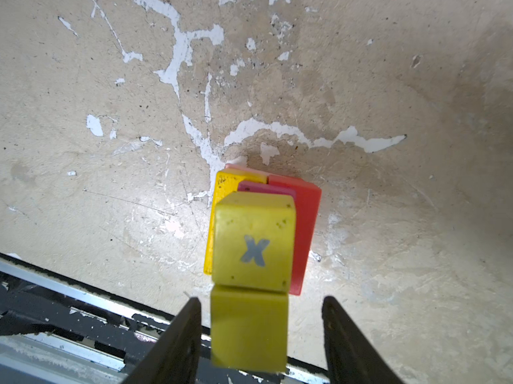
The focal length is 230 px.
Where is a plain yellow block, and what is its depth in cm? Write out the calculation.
Position in the image: (248, 331)
Edges: (210, 327), (287, 330)
Apparent size = √((287 - 210)² + (330 - 327)²) = 77 px
True size ≈ 2.9 cm
Distance from the camera = focal length · true size / apparent size = 230 · 2.9 / 77 = 8.7 cm
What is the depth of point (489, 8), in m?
0.166
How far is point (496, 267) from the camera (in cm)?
18.8
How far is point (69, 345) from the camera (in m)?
0.203
